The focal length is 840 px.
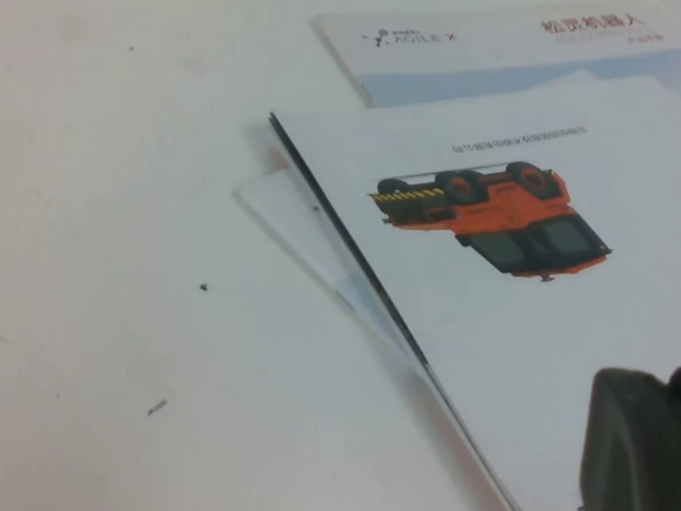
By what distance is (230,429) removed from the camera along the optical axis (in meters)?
0.251

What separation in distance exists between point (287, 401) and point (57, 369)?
71 mm

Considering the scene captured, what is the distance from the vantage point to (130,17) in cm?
38.2

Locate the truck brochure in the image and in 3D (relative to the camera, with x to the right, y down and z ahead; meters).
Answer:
[512,215], at (0.067, -0.016, 0.328)

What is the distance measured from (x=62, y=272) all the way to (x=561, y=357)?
6.67 inches

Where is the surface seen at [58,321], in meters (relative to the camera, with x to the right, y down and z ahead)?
(-0.090, 0.021, 0.270)

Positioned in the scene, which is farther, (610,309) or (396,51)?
(396,51)

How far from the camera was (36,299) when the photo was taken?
275 millimetres

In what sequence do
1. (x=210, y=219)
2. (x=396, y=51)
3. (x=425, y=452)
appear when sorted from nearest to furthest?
(x=425, y=452) < (x=210, y=219) < (x=396, y=51)

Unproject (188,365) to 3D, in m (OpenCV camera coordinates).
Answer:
(-0.048, 0.035, 0.264)

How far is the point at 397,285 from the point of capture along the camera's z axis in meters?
0.293

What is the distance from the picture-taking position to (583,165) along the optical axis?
0.357m

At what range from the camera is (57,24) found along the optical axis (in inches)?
14.55

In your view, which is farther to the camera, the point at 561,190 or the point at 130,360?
the point at 561,190

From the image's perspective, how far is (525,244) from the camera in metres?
0.316

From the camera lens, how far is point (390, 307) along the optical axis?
0.286 m

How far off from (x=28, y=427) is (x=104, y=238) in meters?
0.074

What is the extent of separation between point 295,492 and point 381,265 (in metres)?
0.091
